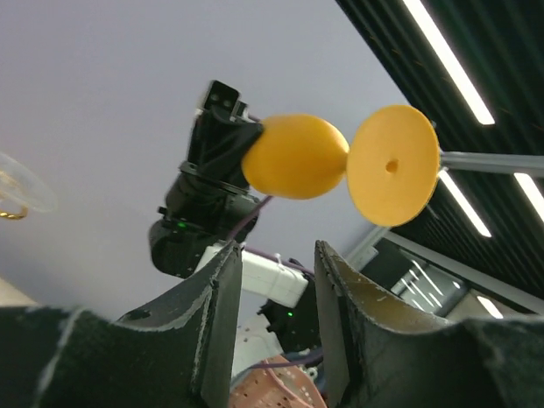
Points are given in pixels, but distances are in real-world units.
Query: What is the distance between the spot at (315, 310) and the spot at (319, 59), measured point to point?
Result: 57.7 cm
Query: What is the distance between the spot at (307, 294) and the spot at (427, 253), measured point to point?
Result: 532.4 cm
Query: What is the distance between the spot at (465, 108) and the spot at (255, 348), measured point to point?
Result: 267.1 cm
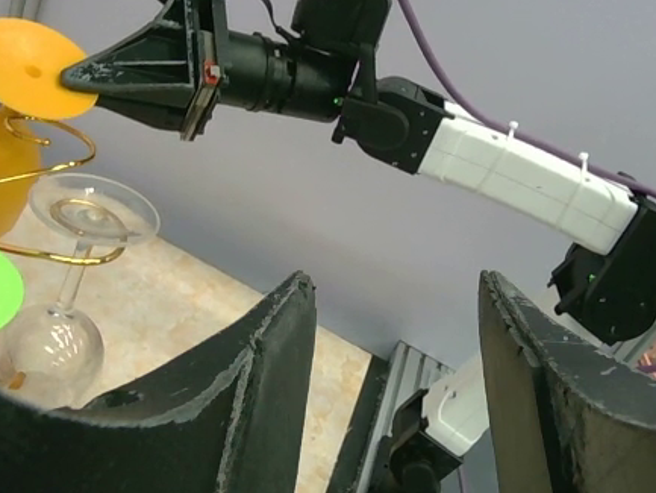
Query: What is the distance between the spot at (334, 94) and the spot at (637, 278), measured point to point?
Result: 29.2 cm
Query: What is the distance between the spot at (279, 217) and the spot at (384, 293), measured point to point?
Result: 20.2 cm
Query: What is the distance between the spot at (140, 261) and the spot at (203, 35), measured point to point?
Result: 51.7 cm
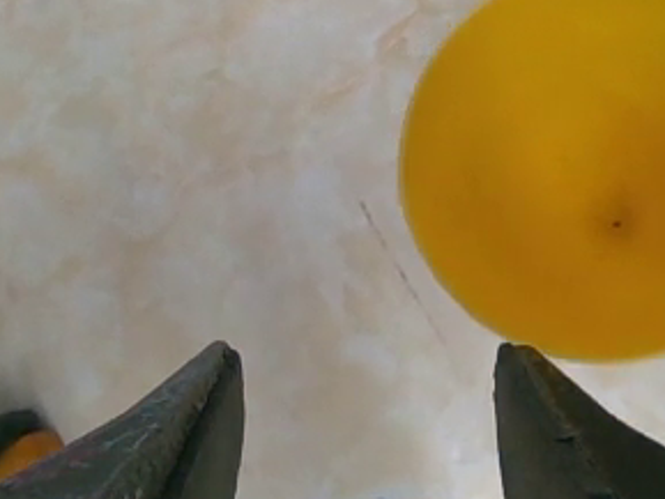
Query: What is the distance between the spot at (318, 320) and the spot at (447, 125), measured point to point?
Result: 18.4 cm
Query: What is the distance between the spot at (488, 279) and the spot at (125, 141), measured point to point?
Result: 24.7 cm
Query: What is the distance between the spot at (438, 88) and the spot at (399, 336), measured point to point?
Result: 17.9 cm
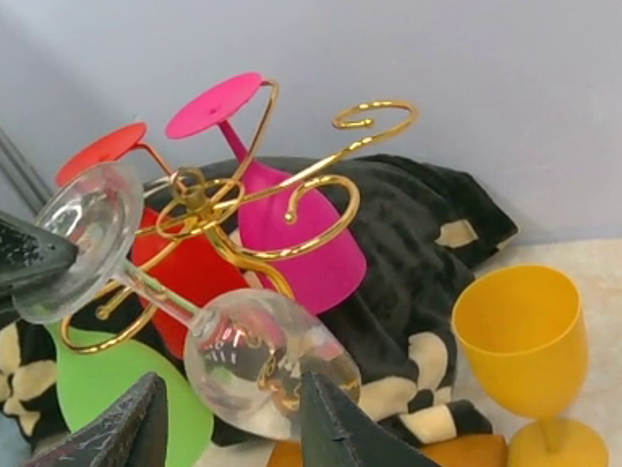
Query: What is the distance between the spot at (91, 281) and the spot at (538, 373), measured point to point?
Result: 29.4 cm
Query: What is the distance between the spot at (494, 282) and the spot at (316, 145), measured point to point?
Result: 35.8 cm
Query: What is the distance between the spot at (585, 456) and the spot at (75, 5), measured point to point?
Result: 71.8 cm
